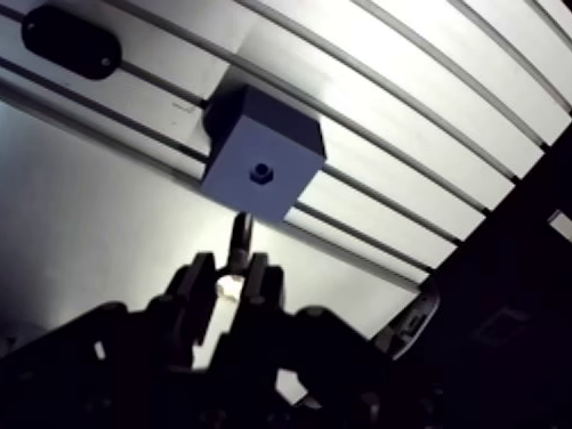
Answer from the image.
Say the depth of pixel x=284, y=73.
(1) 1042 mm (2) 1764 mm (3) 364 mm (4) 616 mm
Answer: (3)
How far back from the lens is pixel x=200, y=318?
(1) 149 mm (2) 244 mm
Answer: (1)
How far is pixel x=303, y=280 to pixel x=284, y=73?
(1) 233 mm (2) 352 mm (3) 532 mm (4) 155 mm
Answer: (1)
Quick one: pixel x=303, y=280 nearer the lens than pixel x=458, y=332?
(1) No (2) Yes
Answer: (2)
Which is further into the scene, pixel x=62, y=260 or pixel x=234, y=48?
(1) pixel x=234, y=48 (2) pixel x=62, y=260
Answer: (2)
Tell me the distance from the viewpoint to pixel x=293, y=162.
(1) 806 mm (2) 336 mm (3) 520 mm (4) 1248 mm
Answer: (2)
